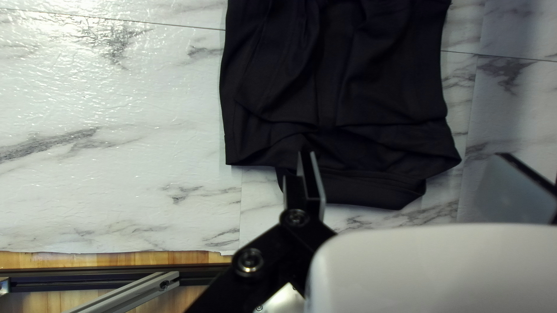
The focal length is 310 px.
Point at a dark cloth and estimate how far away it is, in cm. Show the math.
Position in the image: (331, 90)
Endpoints: (221, 104), (445, 104)
Size in pixels = 445 − 221 = 224 px
Physical size ≈ 27.8 cm
Depth = focal length × physical size ÷ size in pixels = 310 × 27.8 ÷ 224 = 38.5 cm
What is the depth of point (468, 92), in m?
0.413
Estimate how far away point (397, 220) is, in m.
0.424
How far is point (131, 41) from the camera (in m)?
0.345
